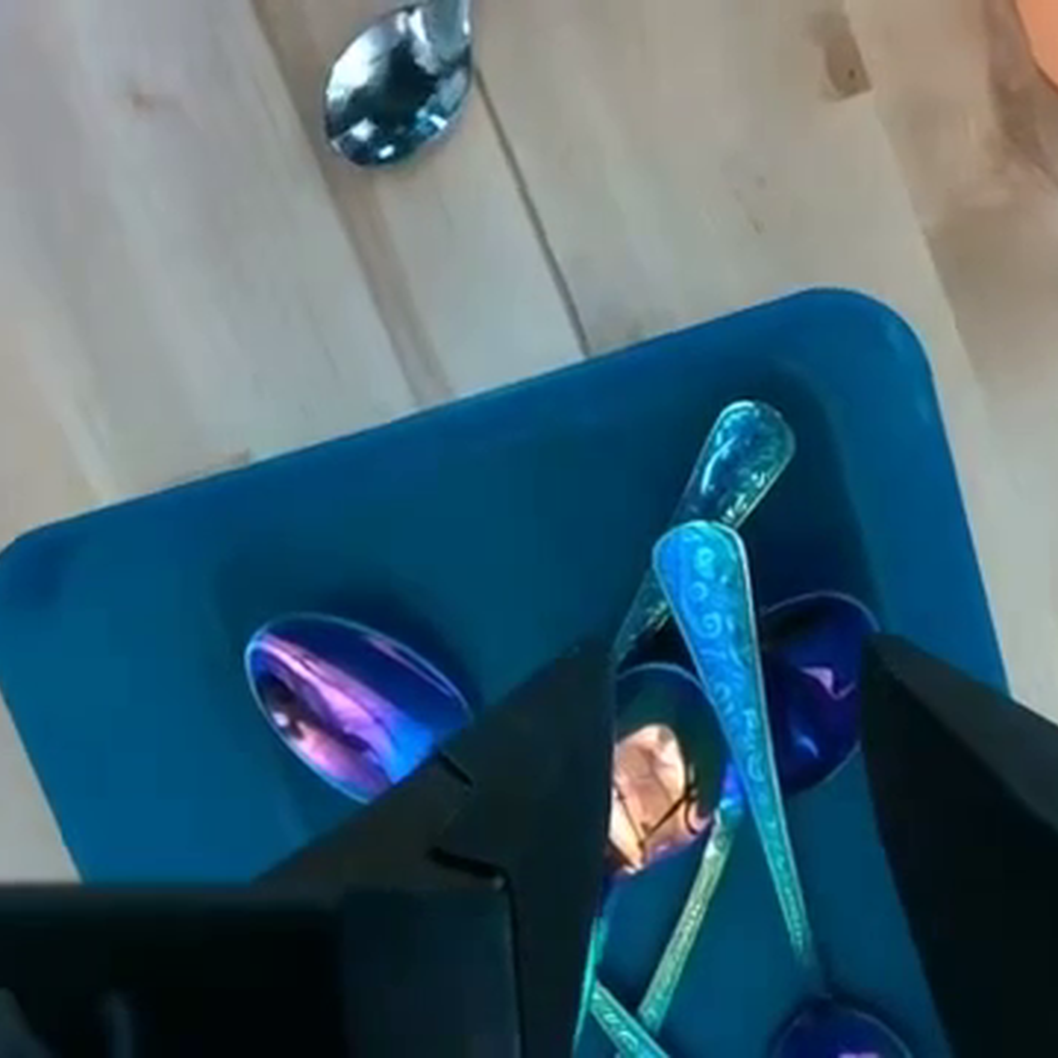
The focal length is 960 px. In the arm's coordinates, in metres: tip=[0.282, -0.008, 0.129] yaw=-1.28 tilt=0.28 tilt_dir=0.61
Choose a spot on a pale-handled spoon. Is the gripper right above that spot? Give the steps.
Pale-handled spoon: pixel (703, 571)
Where the gripper would land: (761, 557)
Error right in the image: about -0.013 m
Error up in the image: about 0.001 m
Image right, in the arm's axes = (cos(yaw), sin(yaw)) = (cos(-1.28), sin(-1.28)) = (0.287, -0.958)
Image up, in the arm's axes = (-sin(yaw), cos(yaw)) = (0.958, 0.287)
Move = error right * image right + error up * image up = -0.013 * (0.287, -0.958) + 0.001 * (0.958, 0.287) = (-0.003, 0.013) m
Target = tip + move = (0.282, -0.008) + (-0.003, 0.013) = (0.279, 0.005) m
Distance to move = sqrt((-0.003)^2 + 0.013^2) = 0.013 m
Lined up (within 0.02 m)? 0.013 < 0.02, so yes
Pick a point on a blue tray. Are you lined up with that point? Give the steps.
Blue tray: pixel (459, 527)
Where the gripper would land: (761, 557)
Error right in the image: about -0.076 m
Error up in the image: about 0.007 m
Image right, in the arm's axes = (cos(yaw), sin(yaw)) = (cos(-1.28), sin(-1.28)) = (0.287, -0.958)
Image up, in the arm's axes = (-sin(yaw), cos(yaw)) = (0.958, 0.287)
Move = error right * image right + error up * image up = -0.076 * (0.287, -0.958) + 0.007 * (0.958, 0.287) = (-0.015, 0.075) m
Target = tip + move = (0.282, -0.008) + (-0.015, 0.075) = (0.267, 0.067) m
Distance to move = sqrt((-0.015)^2 + 0.075^2) = 0.076 m
Lined up (within 0.02 m)? 0.076 >= 0.02, so no
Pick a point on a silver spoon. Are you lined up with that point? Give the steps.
Silver spoon: pixel (401, 69)
Where the gripper would land: (761, 557)
Error right in the image: about -0.087 m
Error up in the image: about 0.118 m
Image right, in the arm's axes = (cos(yaw), sin(yaw)) = (cos(-1.28), sin(-1.28)) = (0.287, -0.958)
Image up, in the arm's axes = (-sin(yaw), cos(yaw)) = (0.958, 0.287)
Move = error right * image right + error up * image up = -0.087 * (0.287, -0.958) + 0.118 * (0.958, 0.287) = (0.088, 0.117) m
Target = tip + move = (0.282, -0.008) + (0.088, 0.117) = (0.370, 0.109) m
Distance to move = sqrt(0.088^2 + 0.117^2) = 0.146 m
Lined up (within 0.02 m)? 0.146 >= 0.02, so no
